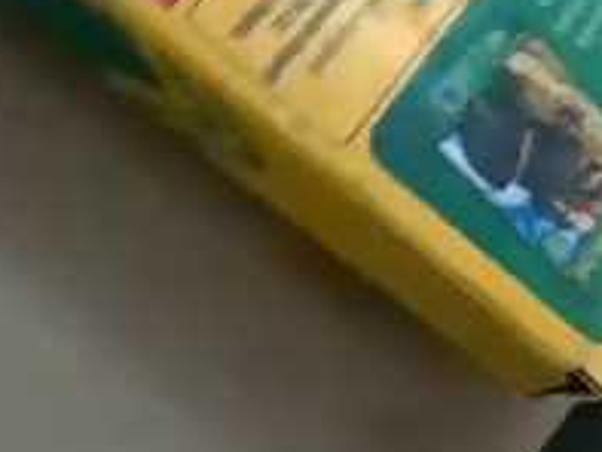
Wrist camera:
How far does pixel <38, 398> sit from pixel <301, 117>, in meters? Digits only.
Answer: 0.038
Can you tell how far pixel <154, 413> is from the camera, in meters? Digits only.
Answer: 0.106
I'd like to know the distance between pixel <154, 413> and pixel <93, 233>. Measure in meters. Digits only.
Answer: 0.019
Depth reading at pixel <301, 117>, in meters? Digits only.
Answer: 0.098
